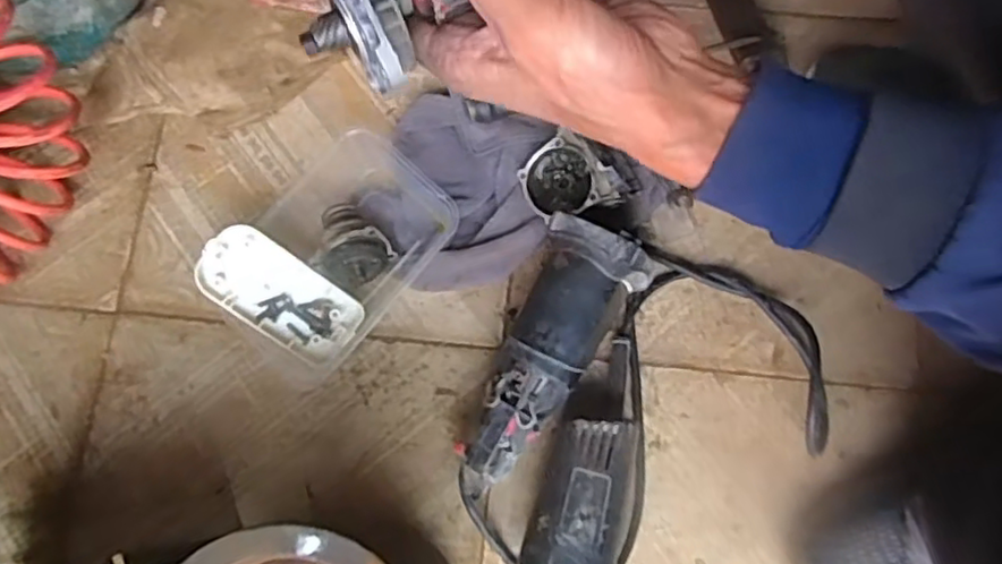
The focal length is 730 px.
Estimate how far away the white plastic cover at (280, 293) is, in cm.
53.0
